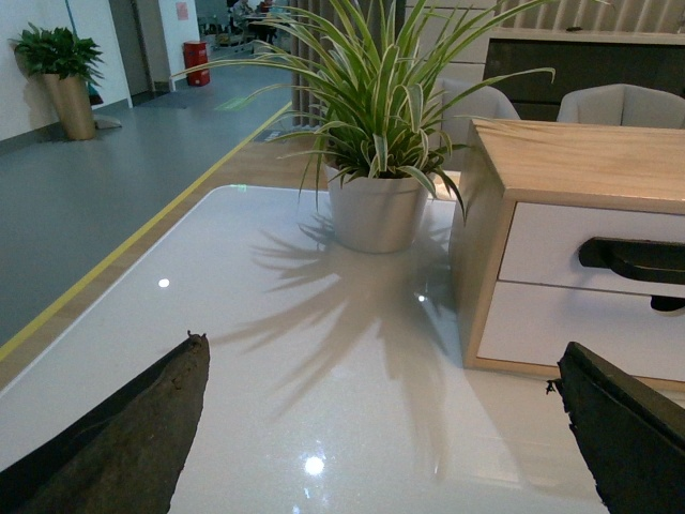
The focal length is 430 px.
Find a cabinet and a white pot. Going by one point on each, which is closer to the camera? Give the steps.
Cabinet: at (556, 162), depth: about 41.9 cm
White pot: at (377, 212), depth: about 62.6 cm
Comparison: 41.9 < 62.6
Closer to the camera: cabinet
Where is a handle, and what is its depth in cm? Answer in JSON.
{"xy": [637, 257], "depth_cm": 34.6}
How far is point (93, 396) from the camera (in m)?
0.429
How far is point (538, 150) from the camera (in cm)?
45.2
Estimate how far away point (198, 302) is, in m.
0.566
